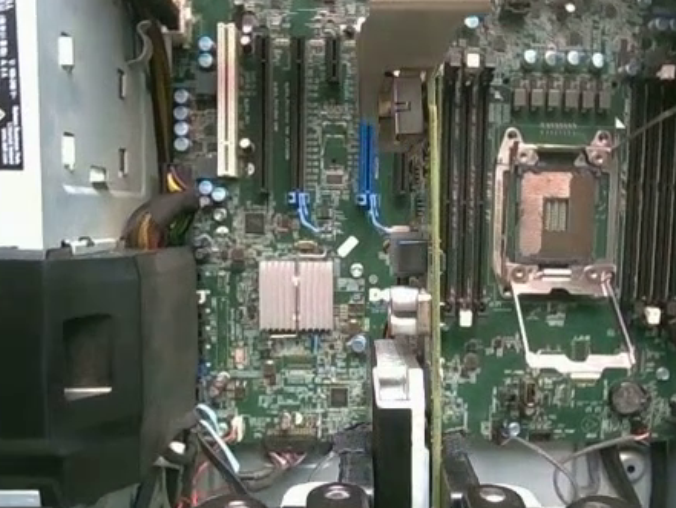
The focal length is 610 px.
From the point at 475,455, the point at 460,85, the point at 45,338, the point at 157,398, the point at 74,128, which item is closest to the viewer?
the point at 45,338

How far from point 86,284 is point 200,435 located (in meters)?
0.09

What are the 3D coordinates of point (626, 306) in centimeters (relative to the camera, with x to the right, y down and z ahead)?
(18.0, 3.2, 36.6)

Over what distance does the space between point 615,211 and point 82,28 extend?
0.31 metres

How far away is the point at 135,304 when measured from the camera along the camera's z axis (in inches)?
9.96

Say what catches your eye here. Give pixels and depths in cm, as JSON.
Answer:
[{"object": "motherboard", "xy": [322, 369], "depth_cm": 37.2}, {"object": "gpu", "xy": [397, 430], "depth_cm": 12.0}]

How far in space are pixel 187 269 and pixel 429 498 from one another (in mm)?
232

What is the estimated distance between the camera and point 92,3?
271 mm

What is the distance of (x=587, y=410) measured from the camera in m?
0.37

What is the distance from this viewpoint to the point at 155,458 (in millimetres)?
283

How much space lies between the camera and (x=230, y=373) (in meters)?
0.37

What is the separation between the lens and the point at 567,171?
362 millimetres

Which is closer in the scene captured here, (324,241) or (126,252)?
(126,252)

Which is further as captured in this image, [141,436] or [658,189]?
[658,189]

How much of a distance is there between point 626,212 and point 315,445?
0.24m

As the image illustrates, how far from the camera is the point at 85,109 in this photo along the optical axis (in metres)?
0.26

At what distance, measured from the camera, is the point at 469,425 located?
375 millimetres

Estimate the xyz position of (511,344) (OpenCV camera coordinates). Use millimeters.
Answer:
(108, 57, 371)
